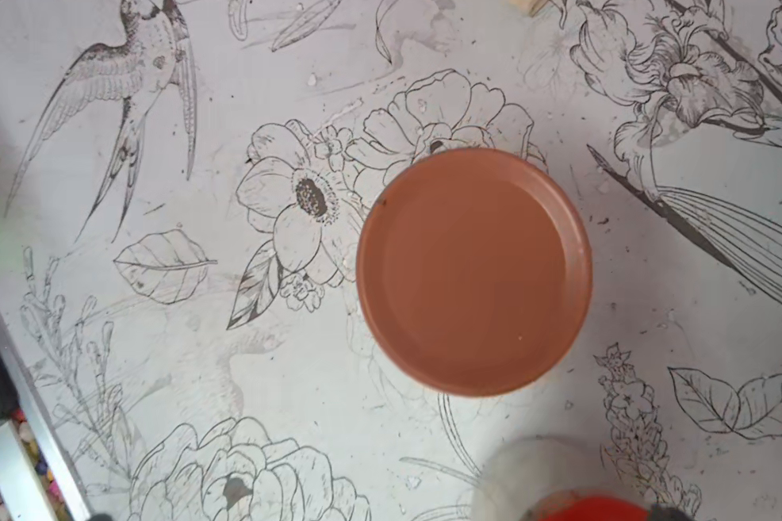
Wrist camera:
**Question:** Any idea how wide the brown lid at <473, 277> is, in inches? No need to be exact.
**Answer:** 3 in

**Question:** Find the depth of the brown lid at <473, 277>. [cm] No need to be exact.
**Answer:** 19 cm

